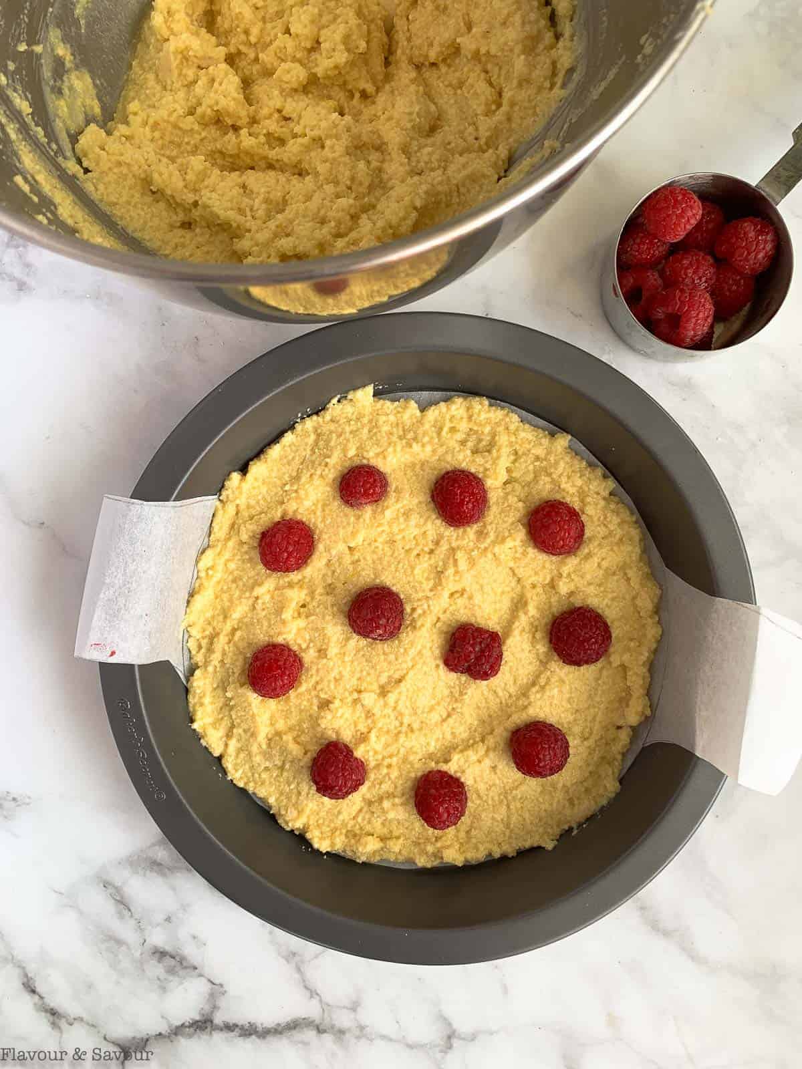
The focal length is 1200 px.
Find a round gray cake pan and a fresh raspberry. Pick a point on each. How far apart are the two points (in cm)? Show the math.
Round gray cake pan: pixel (491, 885), depth: about 46.0 cm
Fresh raspberry: pixel (682, 315), depth: about 44.4 cm
Difference in the image plane: about 22.5 cm
Depth difference = 46.0 - 44.4 = 1.6 cm
Distance = sqrt(difference in the image plane^2 + depth difference^2) = sqrt(22.5^2 + 1.6^2) = 22.6 cm
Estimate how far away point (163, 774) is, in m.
0.45
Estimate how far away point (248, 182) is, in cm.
42.5
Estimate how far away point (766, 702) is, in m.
0.43
